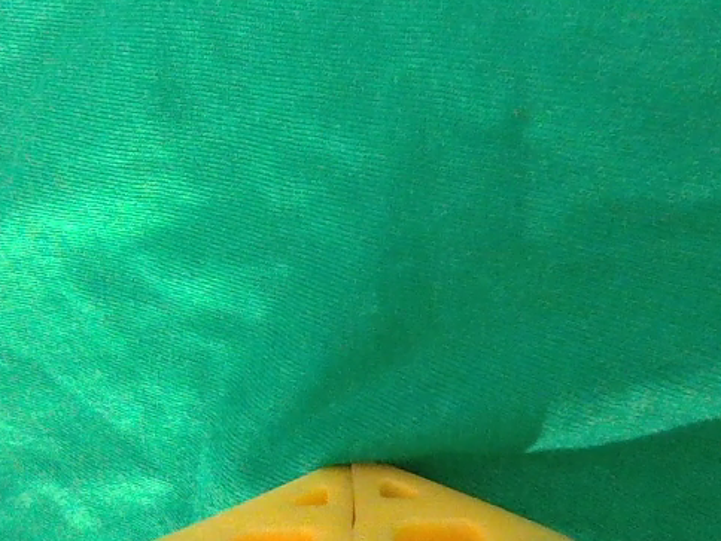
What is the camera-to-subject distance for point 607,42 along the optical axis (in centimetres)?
7.0

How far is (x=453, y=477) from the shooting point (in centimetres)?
8.8

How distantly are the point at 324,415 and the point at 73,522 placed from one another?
0.239 feet

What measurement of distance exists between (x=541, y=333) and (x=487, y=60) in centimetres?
3.7

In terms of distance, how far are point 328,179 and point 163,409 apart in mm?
56

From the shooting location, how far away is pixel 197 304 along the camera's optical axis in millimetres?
102

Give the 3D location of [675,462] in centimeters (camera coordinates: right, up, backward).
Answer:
(4.0, -2.5, -7.4)

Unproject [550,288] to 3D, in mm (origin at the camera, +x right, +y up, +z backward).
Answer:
(25, -2, -77)

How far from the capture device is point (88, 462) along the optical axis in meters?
0.12

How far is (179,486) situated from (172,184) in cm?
5.8

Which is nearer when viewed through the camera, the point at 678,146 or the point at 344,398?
the point at 678,146

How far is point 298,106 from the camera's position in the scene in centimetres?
8.8

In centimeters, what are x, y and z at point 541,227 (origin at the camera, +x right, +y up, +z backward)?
(2.4, 0.6, -7.6)

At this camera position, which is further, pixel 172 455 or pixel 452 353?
pixel 172 455

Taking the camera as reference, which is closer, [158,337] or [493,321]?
[493,321]

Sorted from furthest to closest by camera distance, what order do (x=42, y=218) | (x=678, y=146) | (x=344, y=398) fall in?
(x=42, y=218)
(x=344, y=398)
(x=678, y=146)

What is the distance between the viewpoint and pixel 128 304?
0.11 metres

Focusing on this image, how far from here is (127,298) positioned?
0.357 ft

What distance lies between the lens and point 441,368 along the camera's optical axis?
0.09 meters

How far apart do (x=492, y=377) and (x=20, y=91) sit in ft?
0.34

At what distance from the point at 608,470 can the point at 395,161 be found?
51mm

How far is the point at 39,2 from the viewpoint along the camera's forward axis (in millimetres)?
106

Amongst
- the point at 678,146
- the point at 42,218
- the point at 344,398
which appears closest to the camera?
the point at 678,146
